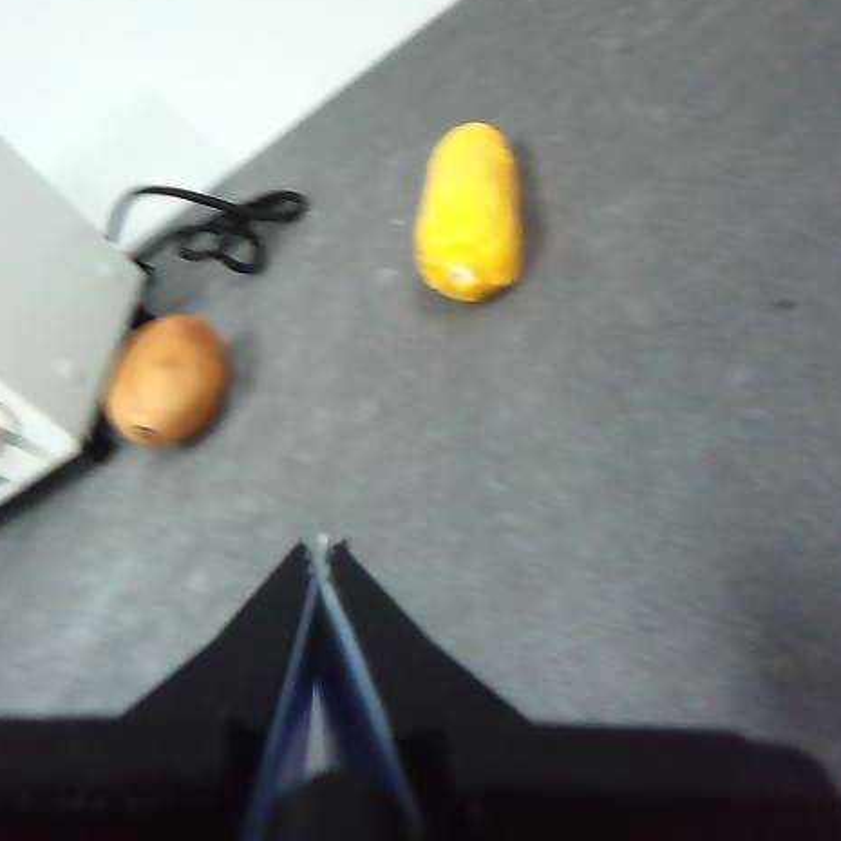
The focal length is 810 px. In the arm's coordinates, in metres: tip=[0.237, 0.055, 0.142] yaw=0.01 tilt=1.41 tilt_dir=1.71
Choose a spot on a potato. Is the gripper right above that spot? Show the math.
Potato: pixel (165, 380)
Spot straight below the gripper: below the picture
Gap right in the picture: about -0.156 m
Gap up in the picture: about 0.290 m
Picture right, in the arm's axes = (cos(yaw), sin(yaw)) = (cos(0.01), sin(0.01)) = (1.000, 0.010)
Picture up, in the arm's axes = (-sin(yaw), cos(yaw)) = (-0.010, 1.000)
Move = gap right * picture right + gap up * picture up = -0.156 * (1.000, 0.010) + 0.290 * (-0.010, 1.000) = (-0.159, 0.288) m
New position = tip + move = (0.237, 0.055) + (-0.159, 0.288) = (0.078, 0.343) m
Distance to move = sqrt((-0.159)^2 + 0.288^2) = 0.329 m
Lined up (within 0.02 m)? 0.329 >= 0.02, so no
